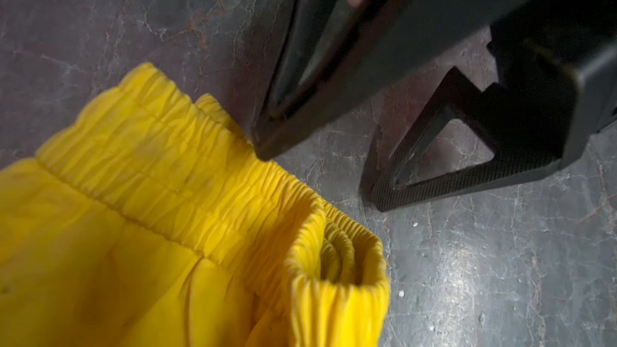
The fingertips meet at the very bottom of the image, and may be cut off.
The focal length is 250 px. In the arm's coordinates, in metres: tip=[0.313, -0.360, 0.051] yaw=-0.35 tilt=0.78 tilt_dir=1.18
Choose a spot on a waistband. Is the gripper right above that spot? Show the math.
Waistband: at (178, 160)
Going straight down, the gripper lands at: (329, 345)
Offset right in the image ≈ -0.079 m
Offset up in the image ≈ 0.079 m
Image right, in the arm's axes = (cos(yaw), sin(yaw)) = (cos(-0.35), sin(-0.35)) = (0.939, -0.343)
Image up, in the arm's axes = (-sin(yaw), cos(yaw)) = (0.343, 0.939)
Move = offset right × image right + offset up × image up = -0.079 × (0.939, -0.343) + 0.079 × (0.343, 0.939) = (-0.047, 0.101) m
Goal = tip + move = (0.313, -0.360) + (-0.047, 0.101) = (0.266, -0.259) m
Length of the move = √((-0.047)² + 0.101²) = 0.111 m
Lined up (within 0.02 m)? 0.111 ≥ 0.02, so no
